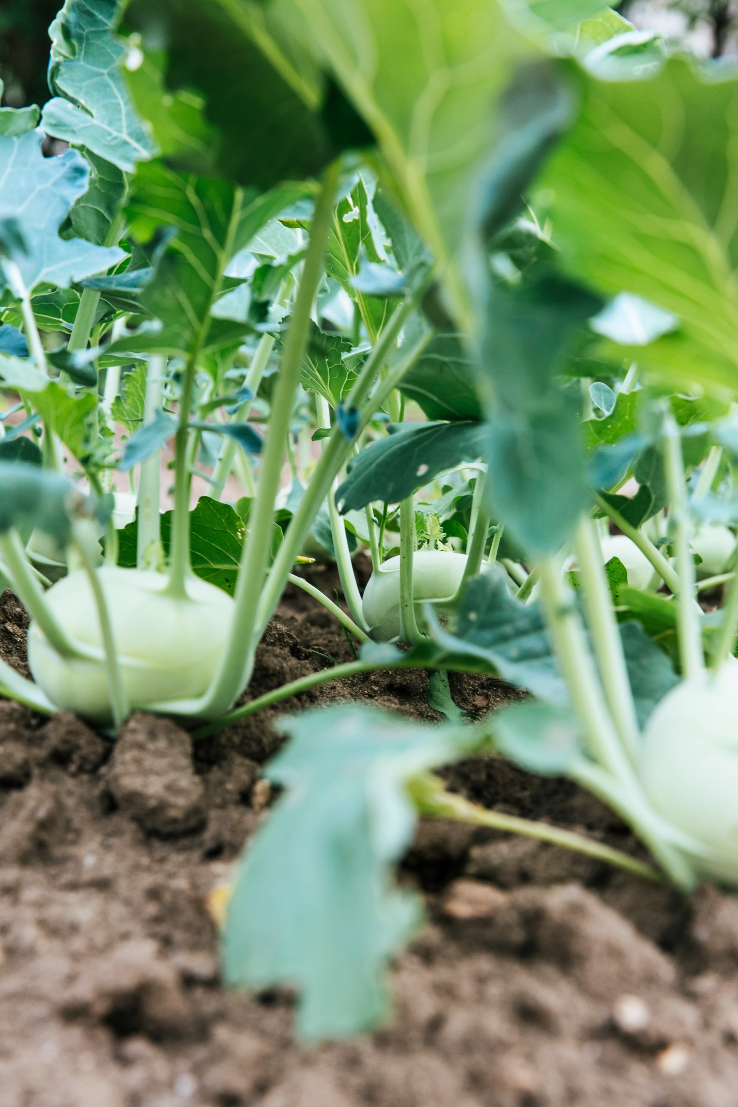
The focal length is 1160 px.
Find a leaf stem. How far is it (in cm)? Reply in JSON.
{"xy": [681, 554], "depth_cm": 42.1}
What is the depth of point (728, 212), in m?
0.36
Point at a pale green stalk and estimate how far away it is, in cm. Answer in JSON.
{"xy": [271, 467], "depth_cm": 42.0}
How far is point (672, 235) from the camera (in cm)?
36.9
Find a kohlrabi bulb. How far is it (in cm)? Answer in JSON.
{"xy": [140, 641], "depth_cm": 44.6}
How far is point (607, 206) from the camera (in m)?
0.36
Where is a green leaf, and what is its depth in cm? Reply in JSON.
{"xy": [332, 865], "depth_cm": 30.6}
